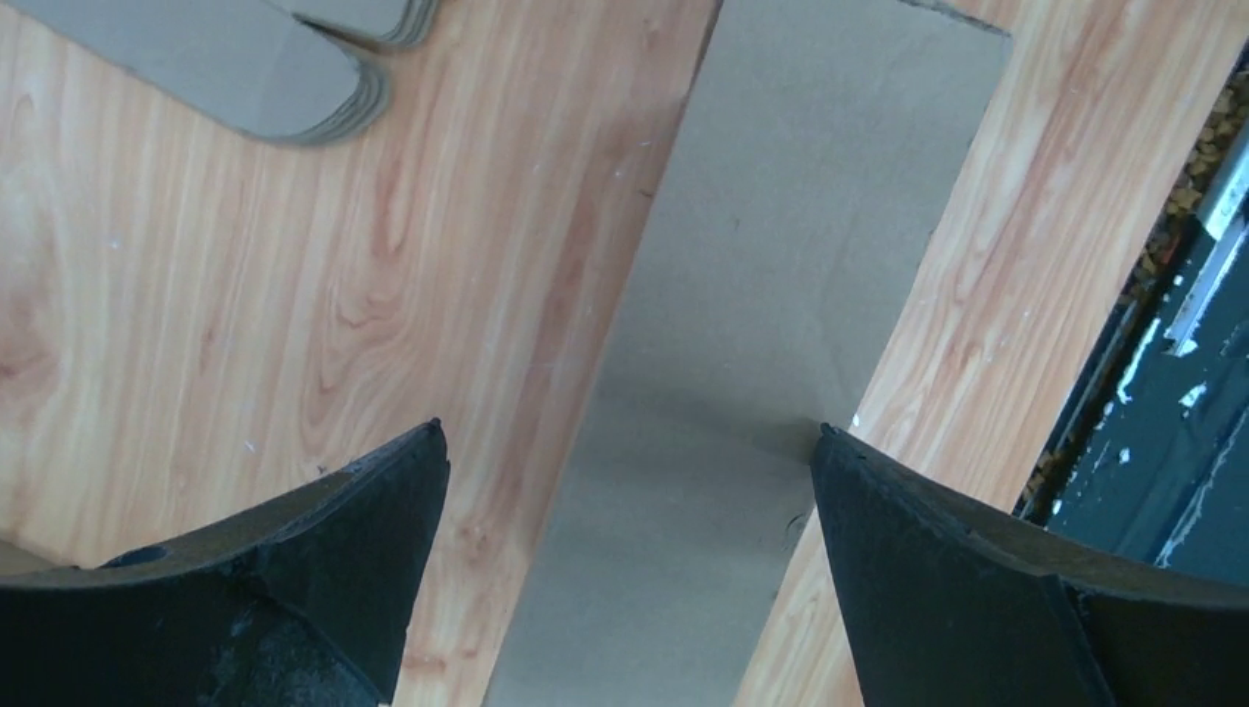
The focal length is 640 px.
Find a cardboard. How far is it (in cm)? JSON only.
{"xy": [843, 89], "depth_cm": 13.2}
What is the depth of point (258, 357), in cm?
34.1
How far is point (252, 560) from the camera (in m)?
0.071
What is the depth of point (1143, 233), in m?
0.308
